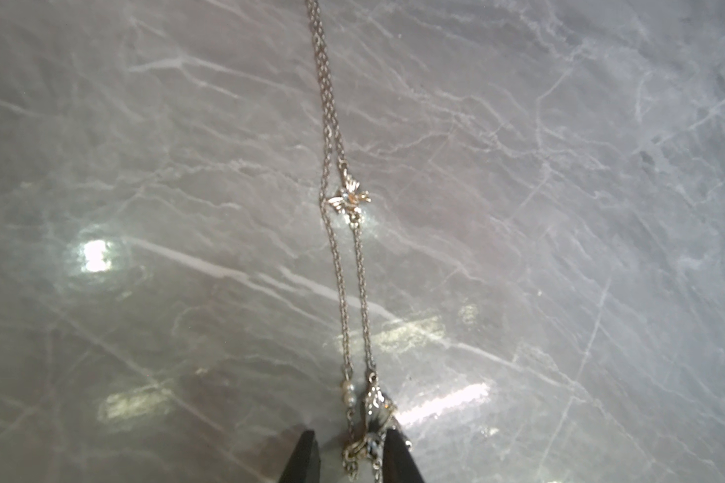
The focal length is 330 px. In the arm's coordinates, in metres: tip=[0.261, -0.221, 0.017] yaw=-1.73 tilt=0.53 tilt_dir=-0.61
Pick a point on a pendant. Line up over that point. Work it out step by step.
Pendant: pixel (377, 405)
Spot straight below the gripper: (349, 440)
Gap right in the picture: about 0.009 m
Gap up in the picture: about 0.009 m
Picture right, in the arm's axes = (cos(yaw), sin(yaw)) = (cos(-1.73), sin(-1.73)) = (-0.159, -0.987)
Picture up, in the arm's axes = (-sin(yaw), cos(yaw)) = (0.987, -0.159)
Move = gap right * picture right + gap up * picture up = 0.009 * (-0.159, -0.987) + 0.009 * (0.987, -0.159) = (0.007, -0.010) m
New position = tip + move = (0.261, -0.221) + (0.007, -0.010) = (0.268, -0.231) m
Distance to move = sqrt(0.007^2 + (-0.010)^2) = 0.012 m
Lined up before moving (within 0.02 m)? 0.012 < 0.02, so yes
